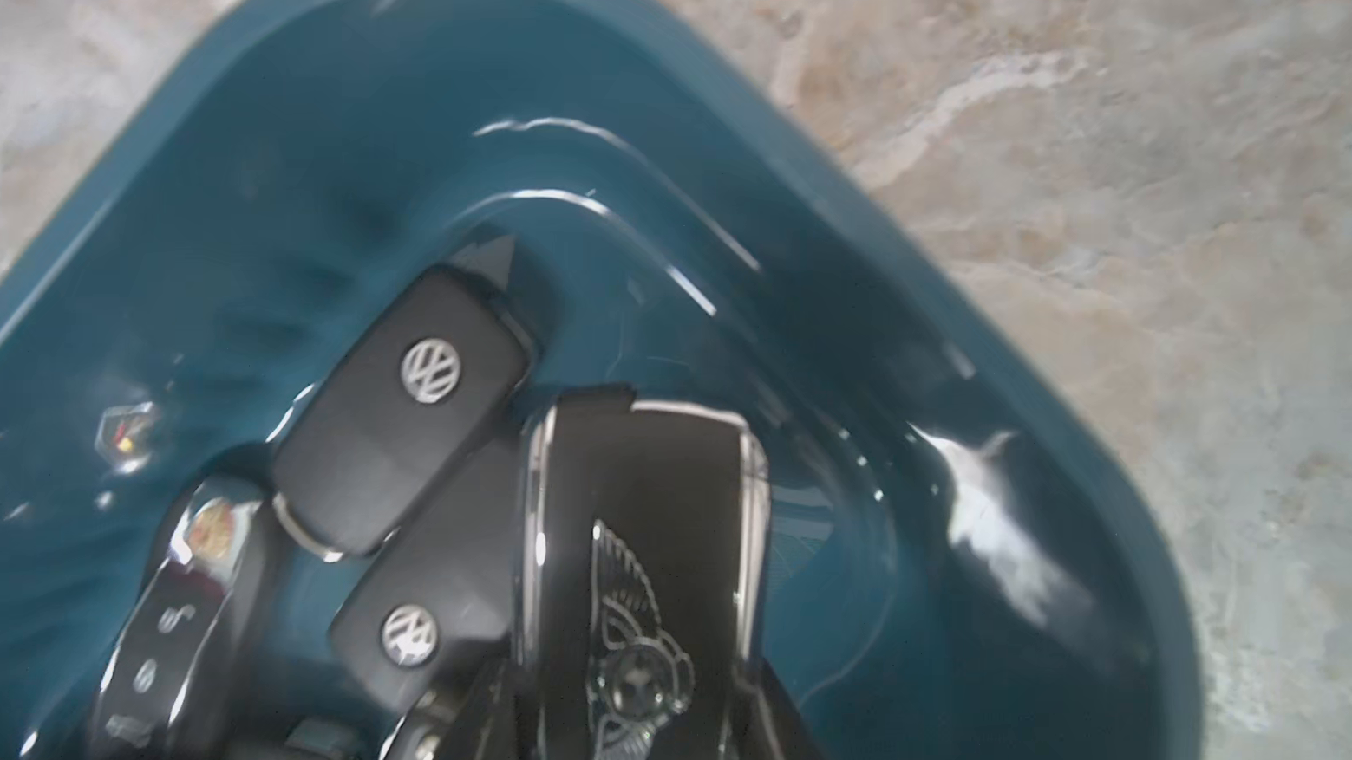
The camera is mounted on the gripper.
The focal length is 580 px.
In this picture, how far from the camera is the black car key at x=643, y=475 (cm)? ~8.6 cm
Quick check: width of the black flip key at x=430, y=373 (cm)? ~3.2 cm
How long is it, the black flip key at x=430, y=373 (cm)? ~6.7 cm
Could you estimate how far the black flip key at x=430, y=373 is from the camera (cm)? ~12.9 cm
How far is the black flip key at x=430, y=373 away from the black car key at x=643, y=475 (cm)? ~6.4 cm
